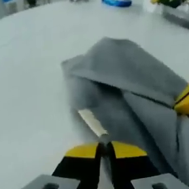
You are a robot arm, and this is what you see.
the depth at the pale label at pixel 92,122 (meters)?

approx. 0.147 m

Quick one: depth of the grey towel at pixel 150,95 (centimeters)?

approx. 16.3 cm

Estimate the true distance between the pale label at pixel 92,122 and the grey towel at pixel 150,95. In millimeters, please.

approx. 78 mm

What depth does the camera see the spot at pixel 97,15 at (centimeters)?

approx. 49.0 cm

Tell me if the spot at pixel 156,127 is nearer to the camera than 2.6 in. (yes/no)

no

